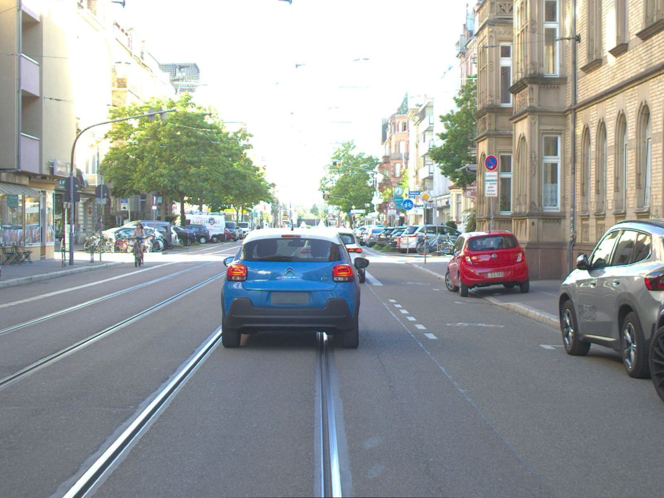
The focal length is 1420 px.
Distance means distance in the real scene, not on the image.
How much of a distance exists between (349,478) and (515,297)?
76.1 ft

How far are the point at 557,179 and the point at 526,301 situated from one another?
11.1 m

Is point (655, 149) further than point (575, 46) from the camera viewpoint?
No

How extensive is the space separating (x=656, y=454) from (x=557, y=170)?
2960 cm

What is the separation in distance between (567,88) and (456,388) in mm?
26166

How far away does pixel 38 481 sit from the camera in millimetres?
8400

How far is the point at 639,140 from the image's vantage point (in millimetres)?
32470

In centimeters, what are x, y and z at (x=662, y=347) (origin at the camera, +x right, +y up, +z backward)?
(284, -85, -1222)

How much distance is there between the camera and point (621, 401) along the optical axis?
1270cm

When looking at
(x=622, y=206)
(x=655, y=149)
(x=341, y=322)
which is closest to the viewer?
(x=341, y=322)

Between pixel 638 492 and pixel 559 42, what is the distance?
31.6 meters

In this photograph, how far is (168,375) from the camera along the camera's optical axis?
1439 cm

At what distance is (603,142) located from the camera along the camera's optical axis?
36.7 m

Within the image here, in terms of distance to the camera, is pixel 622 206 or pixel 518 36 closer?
pixel 622 206

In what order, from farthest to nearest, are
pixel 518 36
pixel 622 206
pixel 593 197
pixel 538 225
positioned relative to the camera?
pixel 518 36
pixel 538 225
pixel 593 197
pixel 622 206

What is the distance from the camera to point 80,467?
8.92 meters

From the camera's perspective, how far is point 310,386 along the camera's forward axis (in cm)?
1350

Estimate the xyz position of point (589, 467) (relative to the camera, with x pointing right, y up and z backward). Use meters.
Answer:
(1.65, -1.39, -9.07)

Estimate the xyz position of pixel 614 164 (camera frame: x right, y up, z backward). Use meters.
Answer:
(6.93, 2.04, -34.82)

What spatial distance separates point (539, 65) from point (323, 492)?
3256cm

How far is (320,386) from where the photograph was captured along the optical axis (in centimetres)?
1353

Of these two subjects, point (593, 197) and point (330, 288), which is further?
point (593, 197)

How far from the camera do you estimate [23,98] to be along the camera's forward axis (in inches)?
1913
